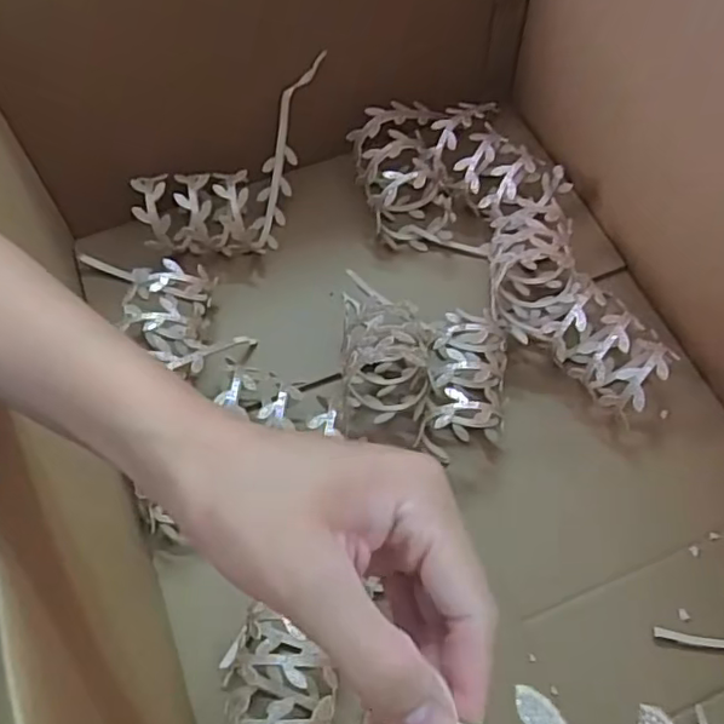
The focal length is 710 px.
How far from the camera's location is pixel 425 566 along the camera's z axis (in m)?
0.198

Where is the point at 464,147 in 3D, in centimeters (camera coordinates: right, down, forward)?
(9.8, -20.5, 67.5)

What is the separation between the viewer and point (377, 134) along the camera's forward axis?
69.7 cm

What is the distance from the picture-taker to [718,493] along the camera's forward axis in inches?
22.78

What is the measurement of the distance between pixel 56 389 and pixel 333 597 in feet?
0.403

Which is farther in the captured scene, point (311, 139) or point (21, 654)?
point (311, 139)

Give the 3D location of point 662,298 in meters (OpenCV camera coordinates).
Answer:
(0.284, -0.060, 0.668)

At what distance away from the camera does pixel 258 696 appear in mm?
519

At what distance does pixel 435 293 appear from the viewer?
65.8 centimetres

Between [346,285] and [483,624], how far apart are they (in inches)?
20.18

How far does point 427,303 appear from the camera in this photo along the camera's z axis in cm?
65.4

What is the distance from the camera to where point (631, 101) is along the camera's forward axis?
2.232 feet

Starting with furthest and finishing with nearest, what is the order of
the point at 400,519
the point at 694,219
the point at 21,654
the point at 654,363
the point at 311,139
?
the point at 311,139 → the point at 694,219 → the point at 654,363 → the point at 21,654 → the point at 400,519

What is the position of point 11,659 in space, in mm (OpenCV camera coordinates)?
(-127, 108, 257)

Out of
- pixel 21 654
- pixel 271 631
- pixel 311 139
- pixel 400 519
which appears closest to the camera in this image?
pixel 400 519

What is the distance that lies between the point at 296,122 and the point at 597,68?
1.501 ft

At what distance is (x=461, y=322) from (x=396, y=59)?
44.5 cm

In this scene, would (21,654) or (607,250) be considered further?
(607,250)

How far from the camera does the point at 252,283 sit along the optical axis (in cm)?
68.8

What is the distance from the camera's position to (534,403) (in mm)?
632

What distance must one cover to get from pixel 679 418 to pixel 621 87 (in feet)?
1.057

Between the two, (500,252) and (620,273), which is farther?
(620,273)

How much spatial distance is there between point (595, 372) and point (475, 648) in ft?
1.420
